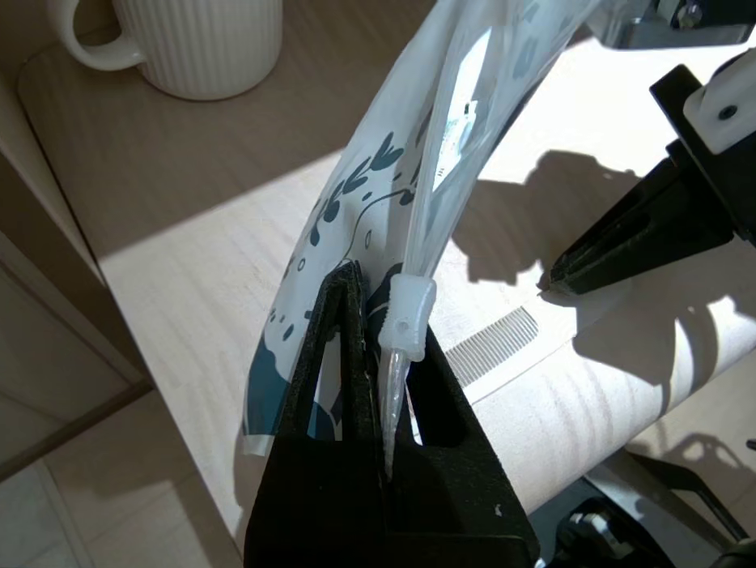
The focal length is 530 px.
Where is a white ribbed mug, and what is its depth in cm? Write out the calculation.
Location: (199, 45)
Edges: (68, 50), (279, 50)
Apparent size = 279 − 68 = 211 px
True size ≈ 11.3 cm
Depth = focal length × true size ÷ apparent size = 530 × 11.3 ÷ 211 = 28.4 cm
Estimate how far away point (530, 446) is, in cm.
24.6
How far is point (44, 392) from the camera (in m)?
0.778
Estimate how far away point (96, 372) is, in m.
0.824
